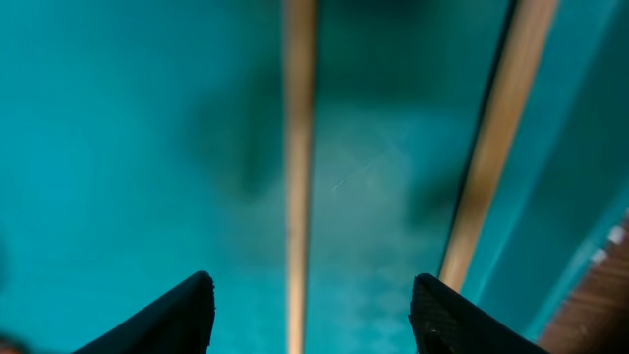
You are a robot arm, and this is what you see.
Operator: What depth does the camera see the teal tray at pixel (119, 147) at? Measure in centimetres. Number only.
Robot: 10.7
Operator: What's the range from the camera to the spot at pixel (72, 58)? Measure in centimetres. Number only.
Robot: 9.2
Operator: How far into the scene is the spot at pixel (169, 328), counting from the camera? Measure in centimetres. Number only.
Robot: 6.9
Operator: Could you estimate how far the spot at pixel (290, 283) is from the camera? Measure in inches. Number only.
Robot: 5.2
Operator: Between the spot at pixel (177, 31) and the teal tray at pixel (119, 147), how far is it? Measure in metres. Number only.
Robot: 0.048
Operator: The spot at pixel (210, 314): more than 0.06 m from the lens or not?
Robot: yes
